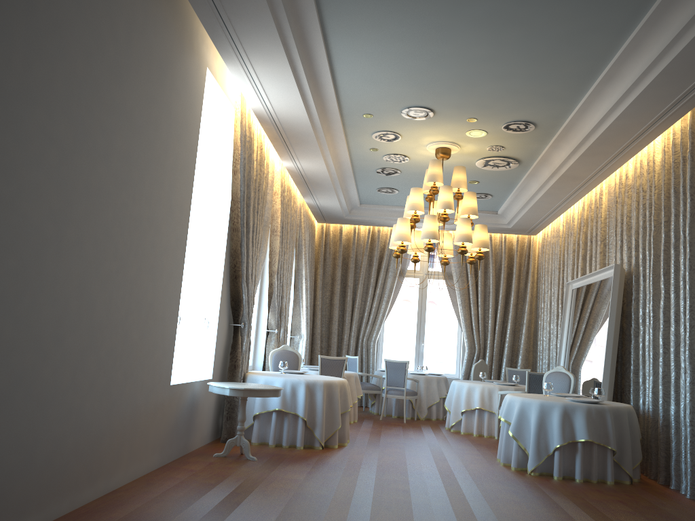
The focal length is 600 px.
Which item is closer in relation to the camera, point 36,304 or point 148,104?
point 36,304

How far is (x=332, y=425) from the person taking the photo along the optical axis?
758 cm

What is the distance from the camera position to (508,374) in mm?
11937

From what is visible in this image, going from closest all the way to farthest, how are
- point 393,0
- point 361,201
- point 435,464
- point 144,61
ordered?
point 144,61, point 393,0, point 435,464, point 361,201

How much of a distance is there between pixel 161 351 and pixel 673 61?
5.40m

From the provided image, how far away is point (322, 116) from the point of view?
310 inches

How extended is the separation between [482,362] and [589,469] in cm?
505

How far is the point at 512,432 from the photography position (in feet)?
23.1

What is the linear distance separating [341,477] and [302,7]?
4.44m

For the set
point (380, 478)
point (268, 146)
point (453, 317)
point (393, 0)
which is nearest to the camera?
point (393, 0)

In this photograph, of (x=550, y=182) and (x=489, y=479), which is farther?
(x=550, y=182)

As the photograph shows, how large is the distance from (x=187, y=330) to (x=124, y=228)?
287cm

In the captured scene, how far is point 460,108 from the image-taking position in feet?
24.7

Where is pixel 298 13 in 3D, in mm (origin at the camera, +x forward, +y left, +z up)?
(5523, 451, 2270)

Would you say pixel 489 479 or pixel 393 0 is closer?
pixel 393 0

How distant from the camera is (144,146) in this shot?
16.1 ft

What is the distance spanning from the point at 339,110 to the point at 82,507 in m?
5.51

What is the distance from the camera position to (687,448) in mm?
6189

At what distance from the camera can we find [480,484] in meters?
6.06

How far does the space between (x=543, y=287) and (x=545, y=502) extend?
311 inches

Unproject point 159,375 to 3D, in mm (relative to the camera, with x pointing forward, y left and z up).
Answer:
(5565, 1735, -1064)

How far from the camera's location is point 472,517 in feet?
15.6

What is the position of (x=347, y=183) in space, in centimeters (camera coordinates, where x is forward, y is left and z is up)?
(1116, -1, 143)
